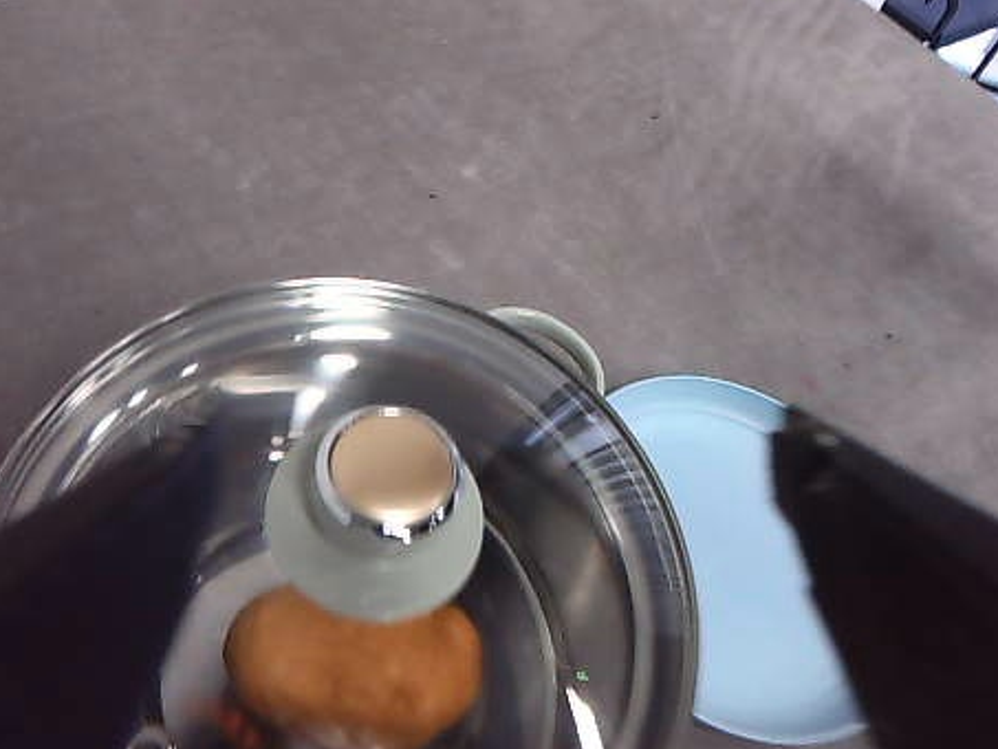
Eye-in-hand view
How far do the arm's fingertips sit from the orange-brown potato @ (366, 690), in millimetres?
232 millimetres
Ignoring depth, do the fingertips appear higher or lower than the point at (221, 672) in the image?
higher
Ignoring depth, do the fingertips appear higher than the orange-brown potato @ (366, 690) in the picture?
yes
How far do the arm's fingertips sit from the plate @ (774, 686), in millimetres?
45 millimetres
